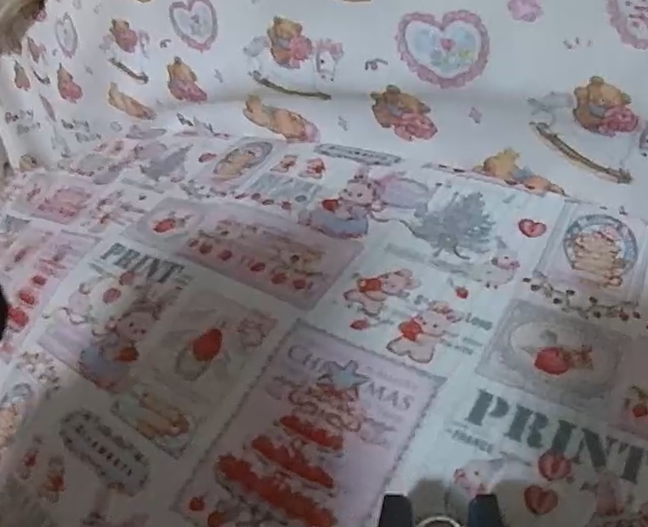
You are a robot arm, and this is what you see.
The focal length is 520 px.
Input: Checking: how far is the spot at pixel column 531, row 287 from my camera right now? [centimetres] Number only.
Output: 16.5
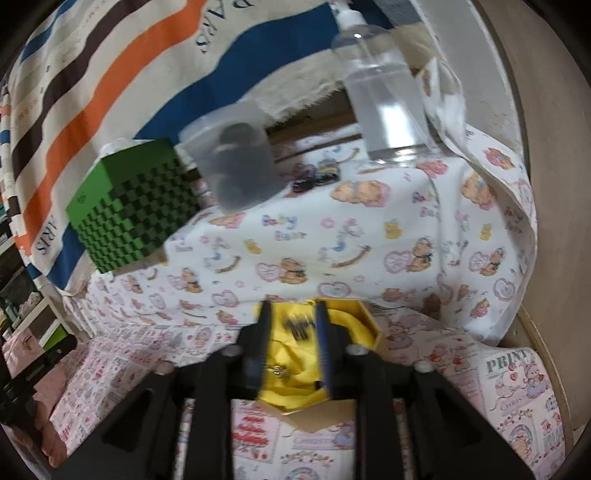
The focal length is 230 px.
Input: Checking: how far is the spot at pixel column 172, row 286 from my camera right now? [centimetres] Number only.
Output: 27.5
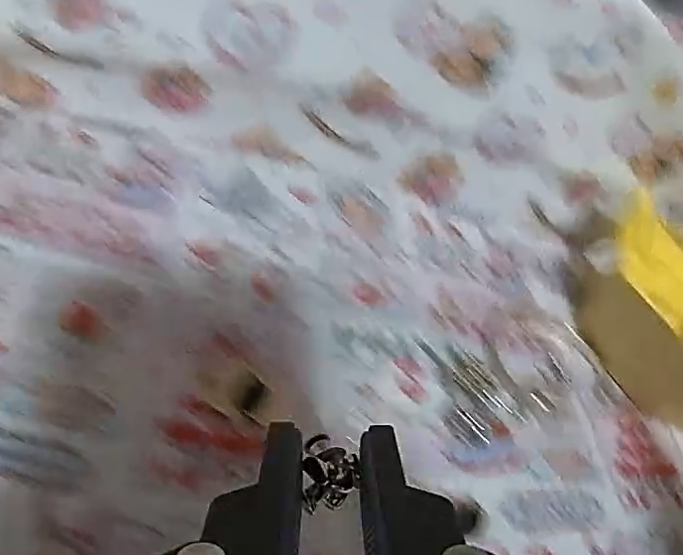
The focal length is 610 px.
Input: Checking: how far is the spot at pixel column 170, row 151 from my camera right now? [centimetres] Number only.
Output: 26.0
